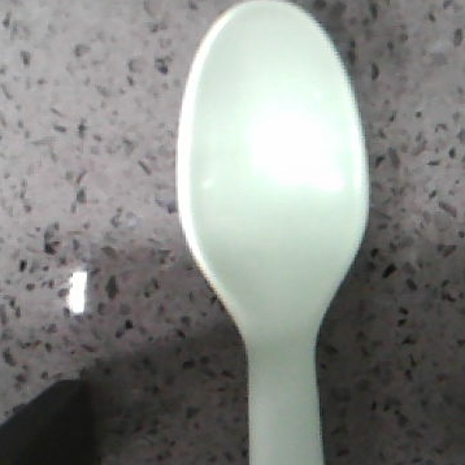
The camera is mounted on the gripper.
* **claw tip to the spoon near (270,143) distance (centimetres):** 5.1
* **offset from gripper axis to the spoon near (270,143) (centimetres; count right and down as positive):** (-0.2, -4.7)
